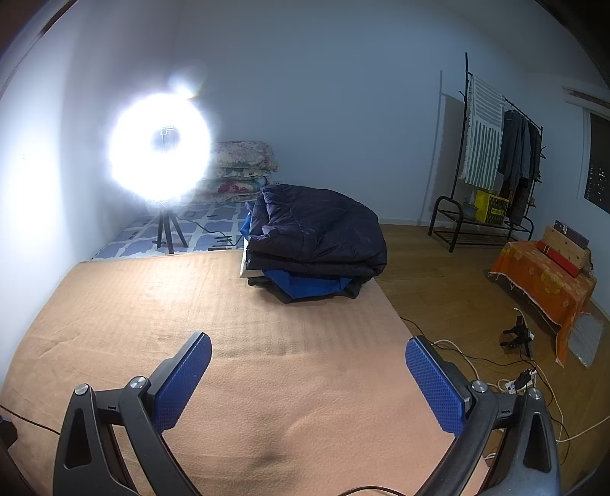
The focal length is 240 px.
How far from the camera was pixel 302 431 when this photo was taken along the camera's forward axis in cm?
26.4

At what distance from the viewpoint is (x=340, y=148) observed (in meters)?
1.670

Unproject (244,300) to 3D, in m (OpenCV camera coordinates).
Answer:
(-0.143, 0.082, 0.512)

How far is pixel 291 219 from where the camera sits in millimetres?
510

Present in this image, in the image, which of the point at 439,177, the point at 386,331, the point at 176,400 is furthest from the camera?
the point at 439,177

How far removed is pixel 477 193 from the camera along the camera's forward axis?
5.426ft

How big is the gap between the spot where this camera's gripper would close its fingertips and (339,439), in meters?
0.243

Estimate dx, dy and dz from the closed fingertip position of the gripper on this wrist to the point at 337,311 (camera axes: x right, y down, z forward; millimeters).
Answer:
(65, 65, 373)

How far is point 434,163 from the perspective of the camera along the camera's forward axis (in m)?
1.818

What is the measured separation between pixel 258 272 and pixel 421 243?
1.586m

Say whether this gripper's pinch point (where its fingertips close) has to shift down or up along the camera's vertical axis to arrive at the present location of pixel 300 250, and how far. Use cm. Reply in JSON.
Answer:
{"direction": "up", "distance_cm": 6.4}

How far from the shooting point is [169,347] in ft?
1.220

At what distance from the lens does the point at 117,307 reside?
0.435 m

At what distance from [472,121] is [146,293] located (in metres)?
2.311

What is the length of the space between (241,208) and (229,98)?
96.4 cm

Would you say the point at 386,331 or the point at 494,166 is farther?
the point at 494,166

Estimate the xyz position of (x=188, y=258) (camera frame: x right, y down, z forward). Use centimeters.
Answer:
(-37.1, -2.0, 66.2)

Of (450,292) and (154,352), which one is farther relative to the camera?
(450,292)

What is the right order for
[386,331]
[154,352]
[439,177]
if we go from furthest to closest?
[439,177], [386,331], [154,352]

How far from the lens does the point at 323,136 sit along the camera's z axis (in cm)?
160.6

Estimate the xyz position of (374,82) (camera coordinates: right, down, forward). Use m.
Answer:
(0.544, -1.483, 1.403)

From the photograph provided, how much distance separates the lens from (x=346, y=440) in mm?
253

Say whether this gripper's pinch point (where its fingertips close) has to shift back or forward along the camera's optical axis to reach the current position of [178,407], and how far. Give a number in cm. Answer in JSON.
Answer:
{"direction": "back", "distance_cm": 5.7}

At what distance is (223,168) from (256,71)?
0.888 metres

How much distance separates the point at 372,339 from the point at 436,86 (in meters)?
2.312

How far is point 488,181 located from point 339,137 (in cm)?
141.4
